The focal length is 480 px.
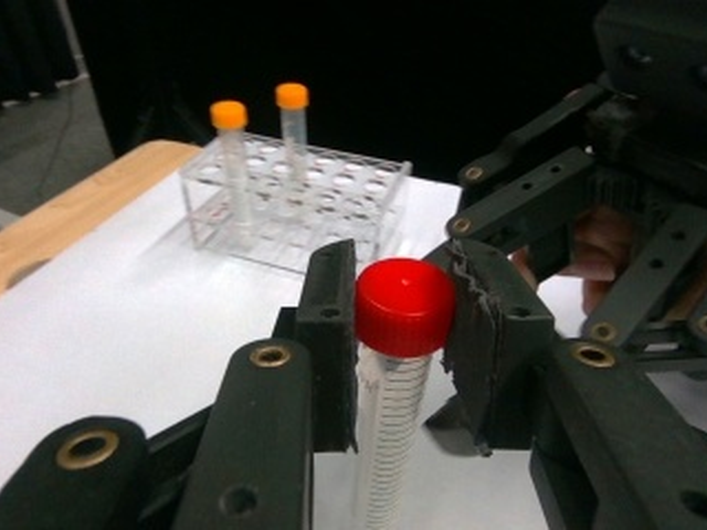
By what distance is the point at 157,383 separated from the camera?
292mm

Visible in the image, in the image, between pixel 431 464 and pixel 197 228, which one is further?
pixel 197 228

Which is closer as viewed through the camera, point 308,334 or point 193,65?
point 308,334

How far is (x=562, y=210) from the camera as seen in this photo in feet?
0.531

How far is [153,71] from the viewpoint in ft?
4.276

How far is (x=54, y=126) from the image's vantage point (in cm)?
195.6

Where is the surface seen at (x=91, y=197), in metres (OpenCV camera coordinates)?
(-0.262, -0.067, 0.480)

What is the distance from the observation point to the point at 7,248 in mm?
415

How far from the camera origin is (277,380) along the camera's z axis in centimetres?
6.4

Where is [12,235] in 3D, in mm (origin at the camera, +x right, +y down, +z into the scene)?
(-305, -27, 429)

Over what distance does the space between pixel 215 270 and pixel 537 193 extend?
10.88 inches

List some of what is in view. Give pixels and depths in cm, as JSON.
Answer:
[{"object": "tube", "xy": [392, 416], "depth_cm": 10.7}]

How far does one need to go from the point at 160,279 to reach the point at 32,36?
2.283 meters

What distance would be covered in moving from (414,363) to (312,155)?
30.2 cm

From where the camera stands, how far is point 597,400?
6.0cm

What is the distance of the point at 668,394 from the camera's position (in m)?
0.297

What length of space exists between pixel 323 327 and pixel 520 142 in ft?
0.414

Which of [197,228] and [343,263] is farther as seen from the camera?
[197,228]
